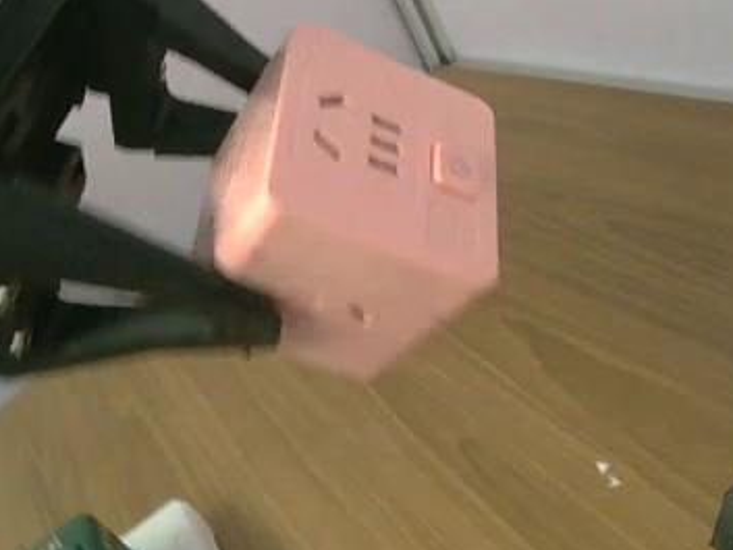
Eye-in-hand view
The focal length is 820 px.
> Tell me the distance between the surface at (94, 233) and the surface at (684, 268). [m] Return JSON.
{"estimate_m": 0.347}
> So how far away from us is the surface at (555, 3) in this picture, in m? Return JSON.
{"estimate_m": 0.650}
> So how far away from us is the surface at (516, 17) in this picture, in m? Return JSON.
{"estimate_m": 0.710}
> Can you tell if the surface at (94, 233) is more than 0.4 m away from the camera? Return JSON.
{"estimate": false}
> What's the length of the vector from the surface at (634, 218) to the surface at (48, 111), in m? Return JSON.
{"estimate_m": 0.367}
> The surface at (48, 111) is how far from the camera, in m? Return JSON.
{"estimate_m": 0.212}
